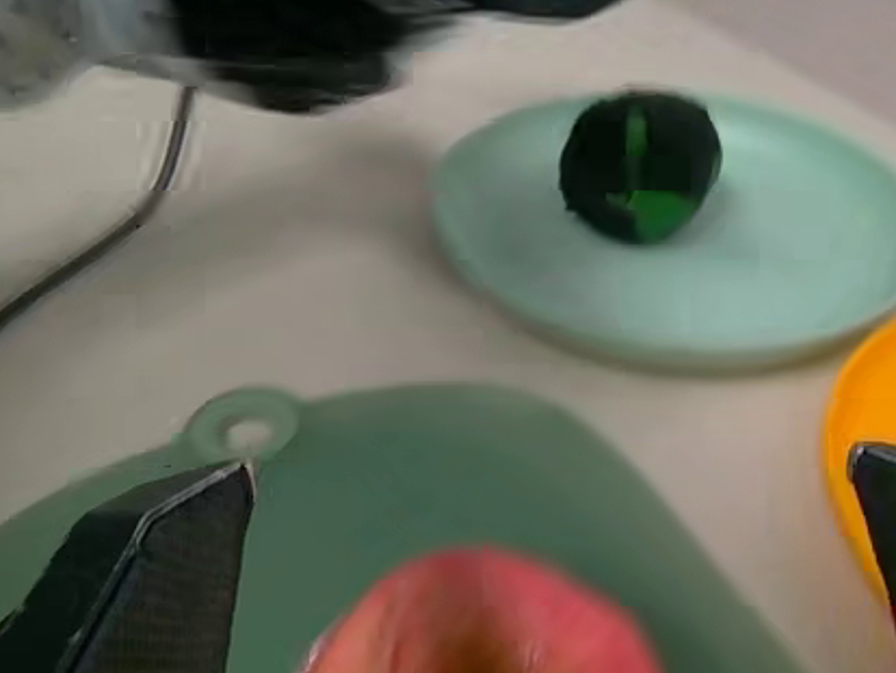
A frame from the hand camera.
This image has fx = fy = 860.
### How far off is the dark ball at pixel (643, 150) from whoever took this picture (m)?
Its depth is about 0.320 m.

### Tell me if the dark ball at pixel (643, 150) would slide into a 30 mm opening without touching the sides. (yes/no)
no

